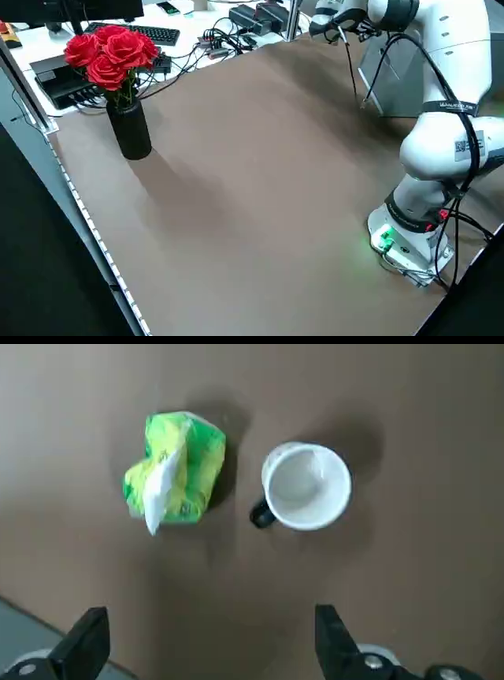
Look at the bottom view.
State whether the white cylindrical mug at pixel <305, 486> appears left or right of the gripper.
right
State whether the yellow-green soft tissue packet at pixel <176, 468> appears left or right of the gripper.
left
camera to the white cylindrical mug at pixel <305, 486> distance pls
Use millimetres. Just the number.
473
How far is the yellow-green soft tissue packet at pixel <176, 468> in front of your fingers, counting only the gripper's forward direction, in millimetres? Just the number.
242
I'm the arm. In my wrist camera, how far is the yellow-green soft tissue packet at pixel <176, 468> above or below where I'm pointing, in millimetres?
up by 46
